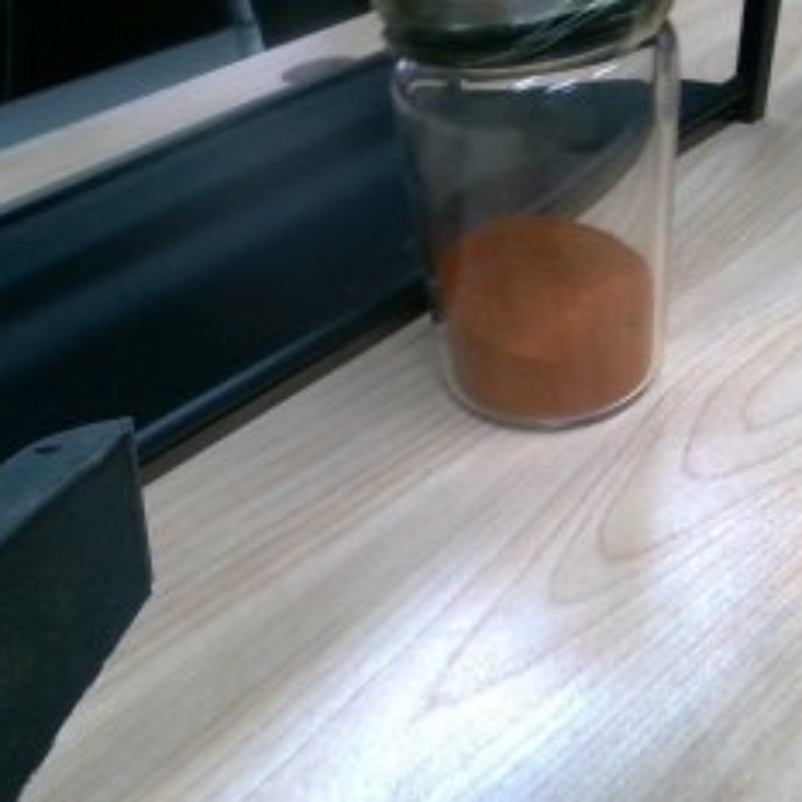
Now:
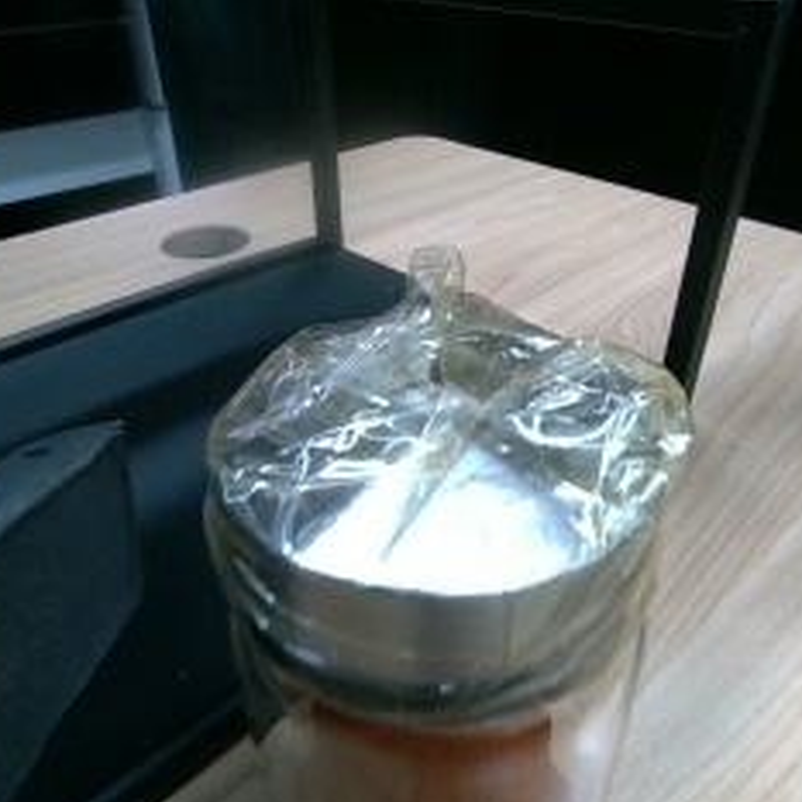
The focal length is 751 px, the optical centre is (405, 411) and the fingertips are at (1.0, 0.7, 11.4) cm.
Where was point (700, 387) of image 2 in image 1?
[776, 94]
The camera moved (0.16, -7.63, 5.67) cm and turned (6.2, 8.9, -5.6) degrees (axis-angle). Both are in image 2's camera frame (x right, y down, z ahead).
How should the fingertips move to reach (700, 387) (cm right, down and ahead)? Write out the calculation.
Same point in image 1: (776, 94)
Lens distortion: small
Without the rotation = (776, 94) rotated by (-6.2, -8.9, 5.6) degrees = (652, 230)
Disparity in y = 230 − 387 = -157 px
Pixels from centre = 230 − 411 = -181 px
Depth = (focal length × move down − pixels from centre × move ahead) ÷ disparity = (751 × (-7.63) − (-181) × 5.67) ÷ (-157) = (-5730.13 − (-1026.27)) ÷ (-157) = -4703.86 ÷ (-157) = 30.0 cm
Right of the camera = (x − centre x) × depth ÷ focal length = (700 − 405) × 30.0 ÷ 751 = 11.8 cm
Down from the camera = (y − centre y) × depth ÷ focal length = (387 − 411) × 30.0 ÷ 751 = -1.0 cm
Offset = (right, down, depth) − fingertips = (11.8, -1.0, 30.0) − (1.0, 0.7, 11.4) = (10.8, -1.7, 18.6) cm
If I closed now, would that point be between the fingertips? no
